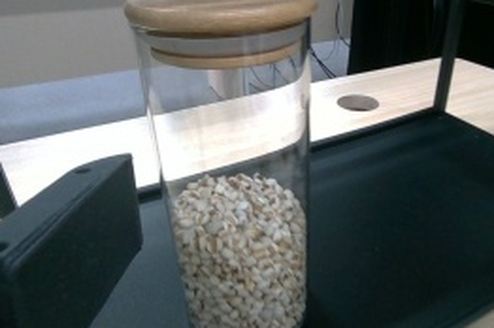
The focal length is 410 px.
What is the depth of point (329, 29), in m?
2.073
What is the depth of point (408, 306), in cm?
22.5
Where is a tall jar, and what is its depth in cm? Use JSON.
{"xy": [223, 36], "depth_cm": 12.9}
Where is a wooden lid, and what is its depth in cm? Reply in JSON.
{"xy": [208, 12], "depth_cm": 12.7}
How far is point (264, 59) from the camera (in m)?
0.138
